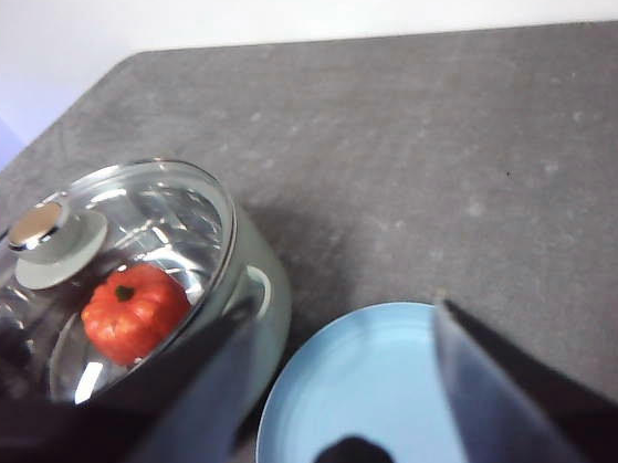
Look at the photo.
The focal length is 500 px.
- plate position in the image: (360, 390)
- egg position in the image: No egg in view.
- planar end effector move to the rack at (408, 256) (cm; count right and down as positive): Rack not visible.
